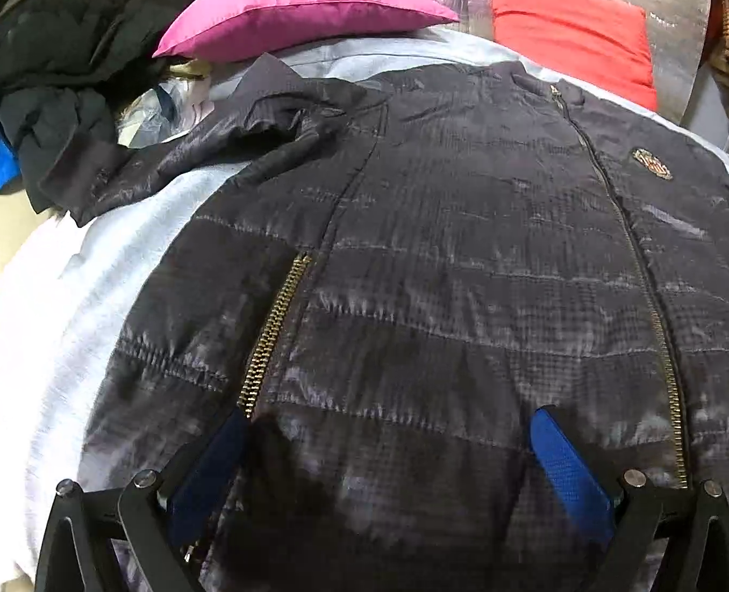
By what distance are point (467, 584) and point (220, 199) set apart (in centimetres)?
20.5

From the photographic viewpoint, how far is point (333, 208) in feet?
0.54

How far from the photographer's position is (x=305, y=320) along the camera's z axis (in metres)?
0.12

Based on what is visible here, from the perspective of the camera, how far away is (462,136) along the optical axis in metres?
0.21

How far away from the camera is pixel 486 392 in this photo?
0.10 meters

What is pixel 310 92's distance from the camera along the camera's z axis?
0.22 metres

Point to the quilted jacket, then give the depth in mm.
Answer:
[471,278], 128 mm

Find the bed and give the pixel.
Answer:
(68, 320)

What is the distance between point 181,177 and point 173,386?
0.19 metres

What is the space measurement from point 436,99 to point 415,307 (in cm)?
24.7

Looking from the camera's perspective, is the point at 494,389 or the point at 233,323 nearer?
the point at 494,389

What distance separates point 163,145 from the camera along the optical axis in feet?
1.02

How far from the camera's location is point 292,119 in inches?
8.33

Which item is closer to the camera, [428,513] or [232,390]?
[428,513]

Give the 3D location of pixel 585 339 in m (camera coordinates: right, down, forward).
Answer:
(0.082, 0.015, 0.102)

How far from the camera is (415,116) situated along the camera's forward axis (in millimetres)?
241

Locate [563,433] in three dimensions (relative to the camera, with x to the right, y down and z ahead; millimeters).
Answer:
(55, 39, 75)

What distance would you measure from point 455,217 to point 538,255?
4.4cm

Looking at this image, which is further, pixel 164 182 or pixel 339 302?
pixel 164 182
